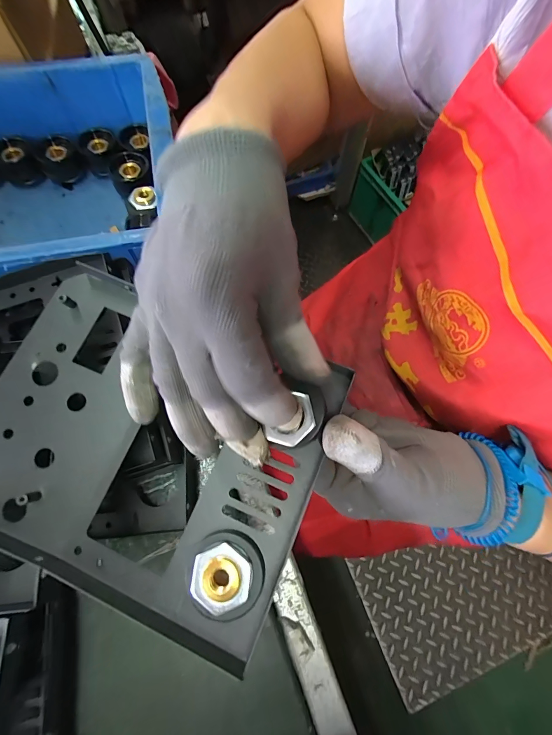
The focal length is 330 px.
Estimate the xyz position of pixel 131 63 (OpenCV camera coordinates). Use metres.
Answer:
(-0.125, -0.263, 0.285)

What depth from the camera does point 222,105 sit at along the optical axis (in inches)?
9.47

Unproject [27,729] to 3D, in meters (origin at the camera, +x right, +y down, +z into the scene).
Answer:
(-0.136, 0.199, 0.181)

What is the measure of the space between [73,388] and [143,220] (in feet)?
0.519

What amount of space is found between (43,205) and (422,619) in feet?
3.767

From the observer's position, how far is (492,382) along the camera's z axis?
22.4 centimetres

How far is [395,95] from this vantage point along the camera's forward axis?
0.232m

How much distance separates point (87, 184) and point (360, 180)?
3.250ft

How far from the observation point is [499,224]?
0.642 feet

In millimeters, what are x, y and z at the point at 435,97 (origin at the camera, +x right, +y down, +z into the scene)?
(112, -190, 232)

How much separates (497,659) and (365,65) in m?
1.212

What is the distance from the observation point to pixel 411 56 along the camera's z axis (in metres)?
0.206

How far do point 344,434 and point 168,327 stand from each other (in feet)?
0.311

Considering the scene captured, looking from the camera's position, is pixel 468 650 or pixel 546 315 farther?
pixel 468 650

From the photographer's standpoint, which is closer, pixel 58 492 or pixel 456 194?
pixel 58 492

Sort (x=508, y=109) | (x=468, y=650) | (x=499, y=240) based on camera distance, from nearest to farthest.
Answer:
1. (x=508, y=109)
2. (x=499, y=240)
3. (x=468, y=650)

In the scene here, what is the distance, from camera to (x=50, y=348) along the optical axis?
0.198 meters

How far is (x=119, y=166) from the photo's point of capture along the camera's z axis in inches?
12.44

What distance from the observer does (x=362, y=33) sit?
21.3 cm

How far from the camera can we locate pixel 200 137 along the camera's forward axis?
0.141 metres

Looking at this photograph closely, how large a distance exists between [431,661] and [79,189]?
1186 millimetres

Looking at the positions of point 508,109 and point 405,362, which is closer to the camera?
point 508,109

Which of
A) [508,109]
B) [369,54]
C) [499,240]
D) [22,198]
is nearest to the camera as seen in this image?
[508,109]
